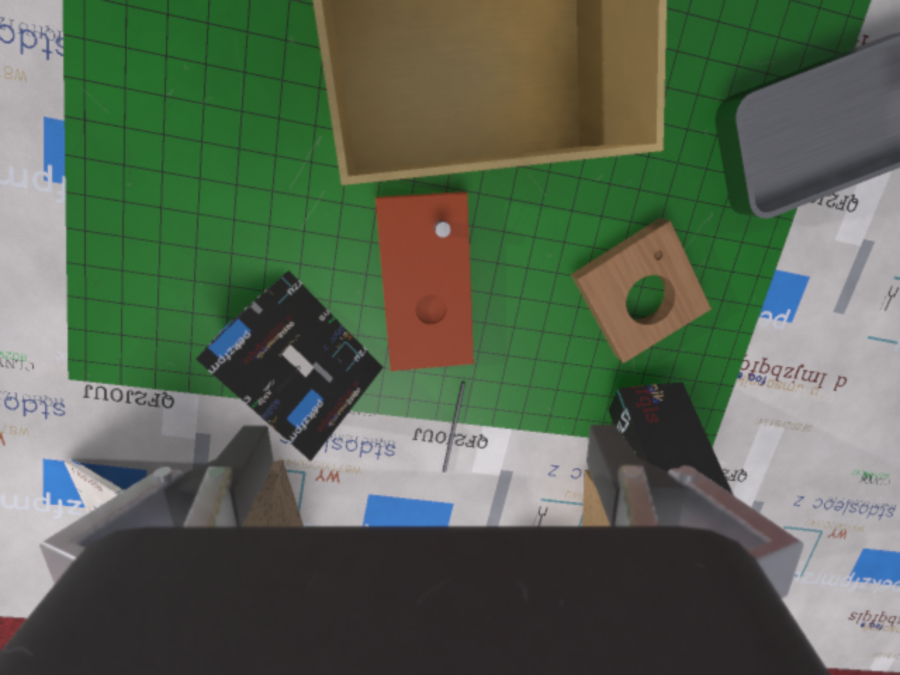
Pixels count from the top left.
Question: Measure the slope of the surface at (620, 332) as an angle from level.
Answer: 0 degrees

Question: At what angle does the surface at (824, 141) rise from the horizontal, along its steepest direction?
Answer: 0 degrees

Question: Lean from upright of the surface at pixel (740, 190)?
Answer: 1 degree

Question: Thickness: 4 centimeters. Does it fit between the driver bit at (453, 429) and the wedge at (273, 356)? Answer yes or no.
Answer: Yes

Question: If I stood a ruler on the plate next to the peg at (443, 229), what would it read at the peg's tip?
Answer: 1 centimeter

